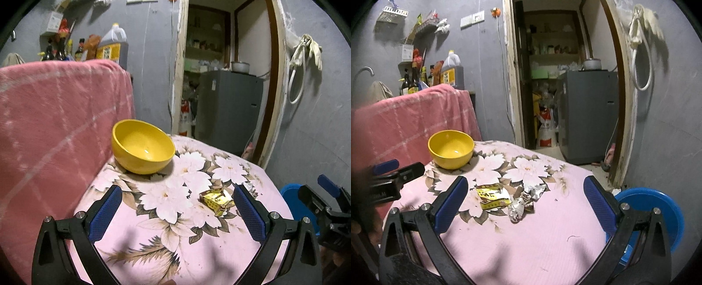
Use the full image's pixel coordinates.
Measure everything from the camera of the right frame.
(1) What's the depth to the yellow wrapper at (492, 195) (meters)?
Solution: Depth: 0.250 m.
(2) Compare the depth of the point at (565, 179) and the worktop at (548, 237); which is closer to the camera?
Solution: Looks like the worktop at (548, 237).
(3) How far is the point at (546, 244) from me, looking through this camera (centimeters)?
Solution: The point at (546, 244) sits about 15.9 cm away.
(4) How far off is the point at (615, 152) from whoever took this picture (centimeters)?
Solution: 82.0 cm.
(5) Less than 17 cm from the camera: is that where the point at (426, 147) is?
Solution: nope
